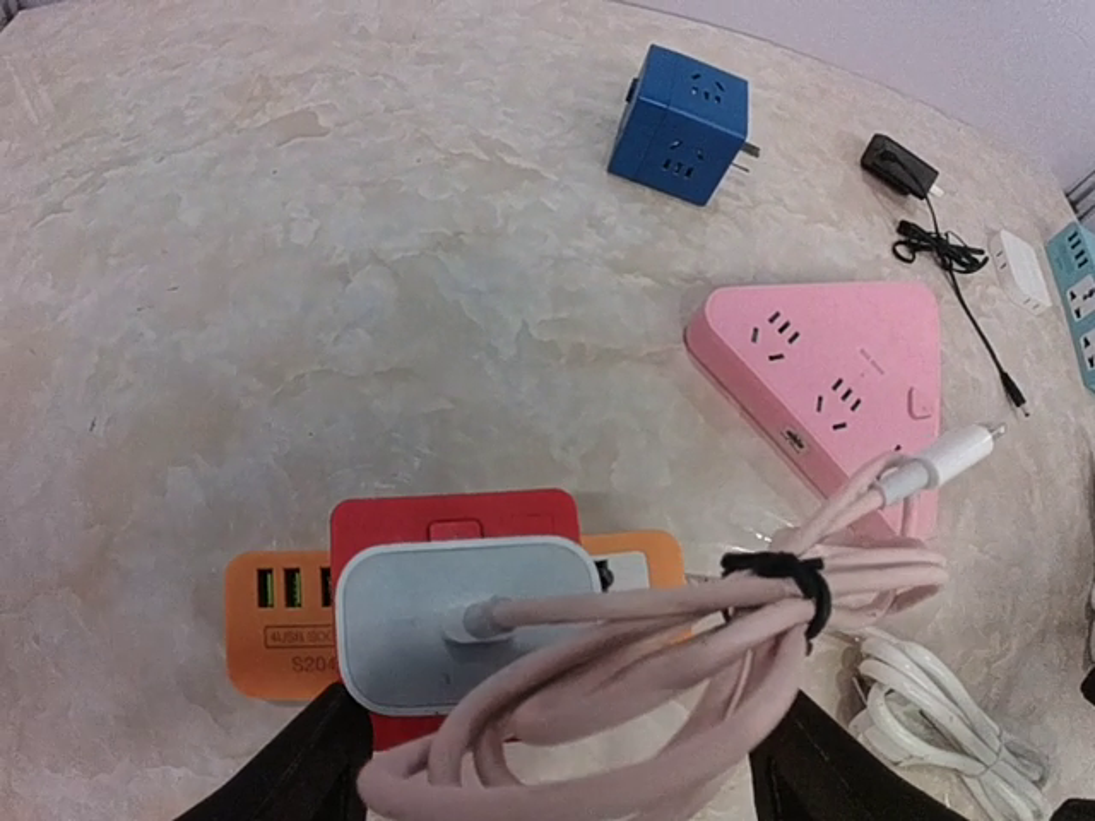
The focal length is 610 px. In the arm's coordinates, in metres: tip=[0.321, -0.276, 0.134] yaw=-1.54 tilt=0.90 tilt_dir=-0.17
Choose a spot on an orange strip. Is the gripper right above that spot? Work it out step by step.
Orange strip: pixel (274, 625)
Spot straight below the gripper: (557, 710)
Offset right in the picture ≈ -0.070 m
Offset up in the picture ≈ 0.017 m
Picture right, in the arm's axes = (cos(yaw), sin(yaw)) = (cos(-1.54), sin(-1.54)) = (0.031, -1.000)
Picture up, in the arm's axes = (-sin(yaw), cos(yaw)) = (1.000, 0.031)
Move = offset right × picture right + offset up × picture up = -0.070 × (0.031, -1.000) + 0.017 × (1.000, 0.031) = (0.015, 0.071) m
Goal = tip + move = (0.321, -0.276) + (0.015, 0.071) = (0.336, -0.205) m
Length of the move = √(0.015² + 0.071²) = 0.073 m
Lined up (within 0.02 m)? 0.073 ≥ 0.02, so no
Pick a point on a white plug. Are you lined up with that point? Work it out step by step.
White plug: pixel (428, 625)
Spot straight below the gripper: (557, 710)
Offset right in the picture ≈ -0.022 m
Offset up in the picture ≈ 0.014 m
Picture right, in the arm's axes = (cos(yaw), sin(yaw)) = (cos(-1.54), sin(-1.54)) = (0.031, -1.000)
Picture up, in the arm's axes = (-sin(yaw), cos(yaw)) = (1.000, 0.031)
Move = offset right × picture right + offset up × picture up = -0.022 × (0.031, -1.000) + 0.014 × (1.000, 0.031) = (0.013, 0.022) m
Goal = tip + move = (0.321, -0.276) + (0.013, 0.022) = (0.334, -0.254) m
Length of the move = √(0.013² + 0.022²) = 0.026 m
Lined up (within 0.02 m)? 0.026 ≥ 0.02, so no
